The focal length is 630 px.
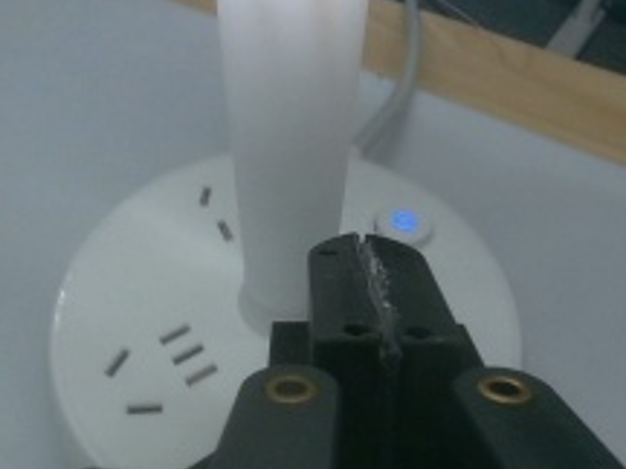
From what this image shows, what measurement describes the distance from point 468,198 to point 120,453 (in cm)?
14.9

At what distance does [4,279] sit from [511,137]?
19.1 centimetres

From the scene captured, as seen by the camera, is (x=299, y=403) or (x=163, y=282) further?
(x=163, y=282)

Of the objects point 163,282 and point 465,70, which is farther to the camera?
point 465,70

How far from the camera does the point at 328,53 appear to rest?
92 millimetres

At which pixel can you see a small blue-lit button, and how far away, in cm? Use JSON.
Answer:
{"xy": [398, 221], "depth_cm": 17.4}

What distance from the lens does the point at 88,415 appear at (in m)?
0.134

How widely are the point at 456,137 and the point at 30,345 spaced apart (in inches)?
6.71

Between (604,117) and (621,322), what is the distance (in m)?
0.143

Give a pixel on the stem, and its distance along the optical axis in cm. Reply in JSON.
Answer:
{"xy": [291, 85], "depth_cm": 9.5}

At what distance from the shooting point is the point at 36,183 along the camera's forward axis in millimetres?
219

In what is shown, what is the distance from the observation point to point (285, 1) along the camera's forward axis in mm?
84

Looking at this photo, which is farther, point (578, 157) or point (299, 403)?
point (578, 157)

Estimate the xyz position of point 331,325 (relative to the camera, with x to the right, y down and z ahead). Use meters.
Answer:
(0.002, 0.012, 0.082)

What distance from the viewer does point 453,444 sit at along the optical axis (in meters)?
0.073

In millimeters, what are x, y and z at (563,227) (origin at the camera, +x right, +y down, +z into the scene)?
(87, -2, 221)

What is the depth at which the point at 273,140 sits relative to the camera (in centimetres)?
10.4

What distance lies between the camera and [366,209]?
0.179 metres

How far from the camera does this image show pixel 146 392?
138mm
